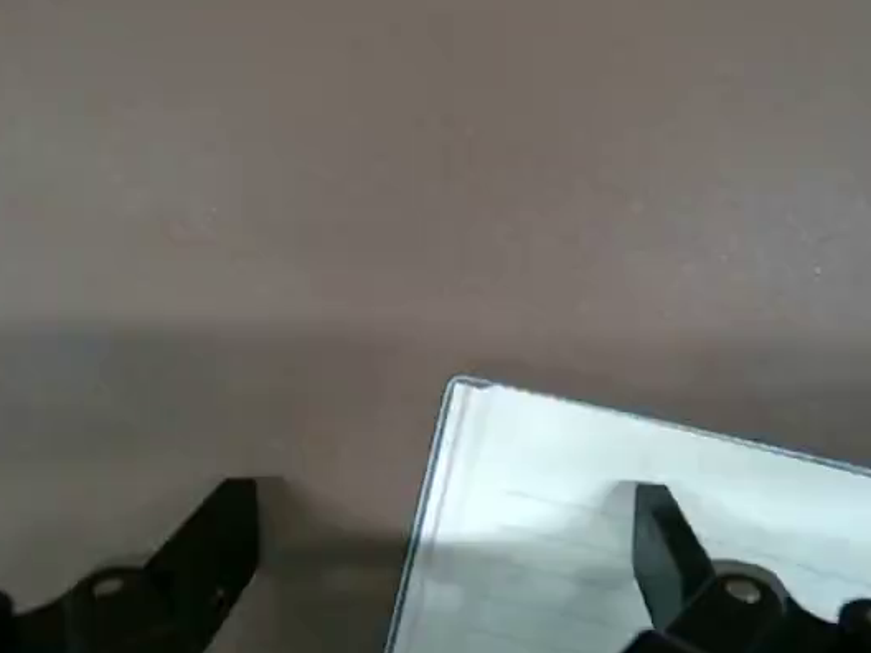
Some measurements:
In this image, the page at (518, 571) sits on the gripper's right.
